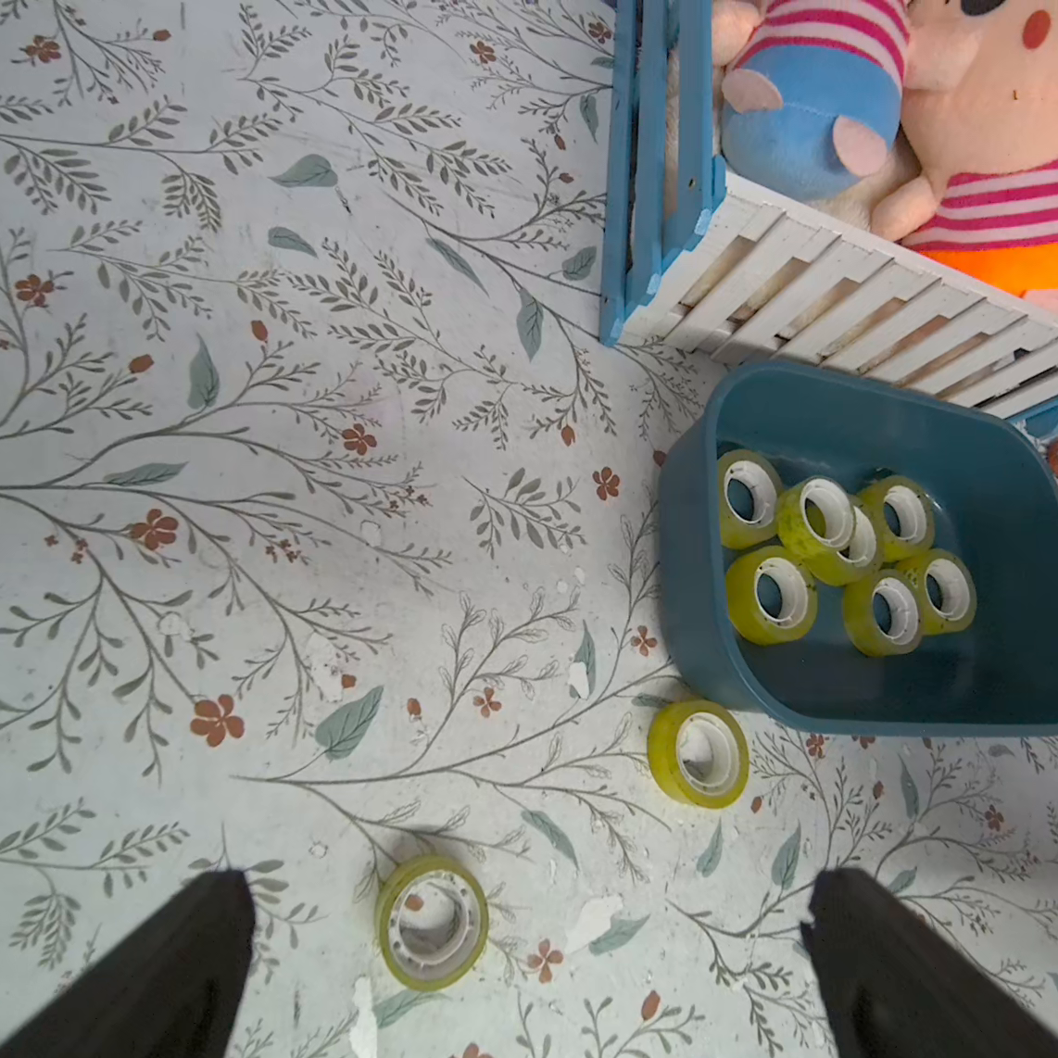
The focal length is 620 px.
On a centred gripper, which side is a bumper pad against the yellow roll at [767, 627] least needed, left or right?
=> left
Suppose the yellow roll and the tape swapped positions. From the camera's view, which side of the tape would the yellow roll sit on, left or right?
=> left
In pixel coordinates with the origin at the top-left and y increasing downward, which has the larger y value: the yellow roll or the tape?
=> the tape
